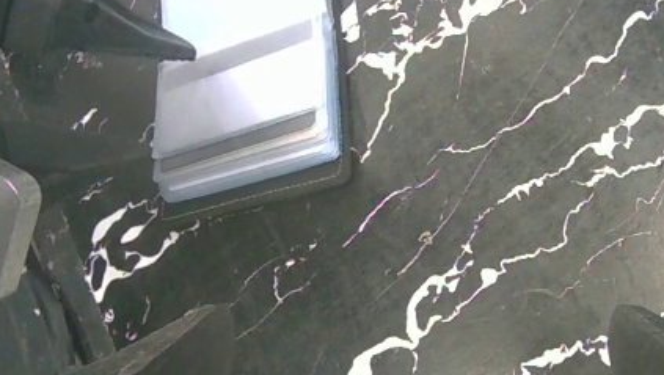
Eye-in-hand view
Query: i need the depth for point [245, 118]
Report lengths in cm. Digits only.
Result: 32.4
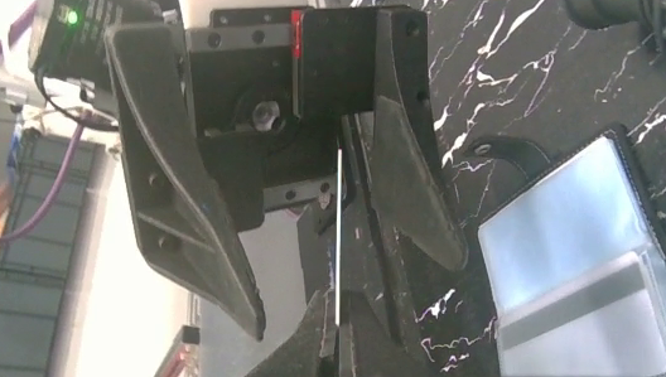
Query: i need the depth for point [120, 87]
Report lengths in cm. Digits only.
Result: 20.7
